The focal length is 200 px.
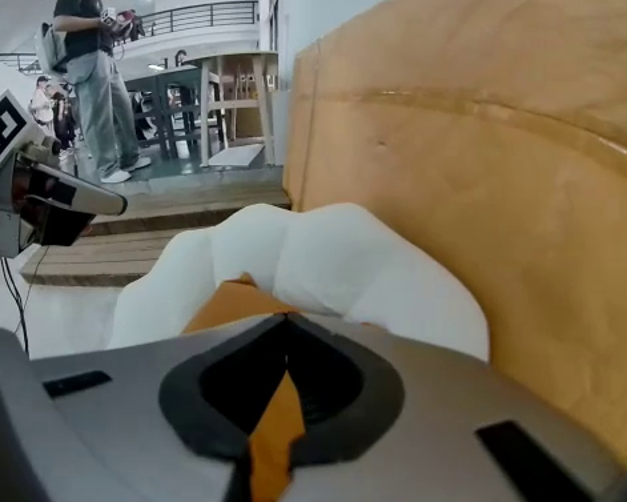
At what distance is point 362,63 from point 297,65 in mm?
639

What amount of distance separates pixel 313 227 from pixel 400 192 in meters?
0.20

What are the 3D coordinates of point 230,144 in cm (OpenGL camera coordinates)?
(-86.4, 111.9, -181.9)

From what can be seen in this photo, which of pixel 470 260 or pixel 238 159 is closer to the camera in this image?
pixel 470 260

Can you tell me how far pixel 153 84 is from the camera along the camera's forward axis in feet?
3.10

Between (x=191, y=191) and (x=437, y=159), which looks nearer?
(x=437, y=159)

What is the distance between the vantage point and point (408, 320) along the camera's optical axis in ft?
0.90

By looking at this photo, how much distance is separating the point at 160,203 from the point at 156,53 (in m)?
6.18

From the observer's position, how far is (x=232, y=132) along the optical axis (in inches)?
74.49

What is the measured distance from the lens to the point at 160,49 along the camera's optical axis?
9.180ft

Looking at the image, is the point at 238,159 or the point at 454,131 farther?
the point at 238,159

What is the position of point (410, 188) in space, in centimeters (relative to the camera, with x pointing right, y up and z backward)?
(19.3, 11.6, -36.7)

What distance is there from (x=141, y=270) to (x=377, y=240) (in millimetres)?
968

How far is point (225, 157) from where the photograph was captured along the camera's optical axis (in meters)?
1.40

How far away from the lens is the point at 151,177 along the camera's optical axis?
3.507 feet

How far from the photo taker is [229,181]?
1217 mm

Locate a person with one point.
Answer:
[99, 67]

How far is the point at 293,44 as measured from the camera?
1008 mm
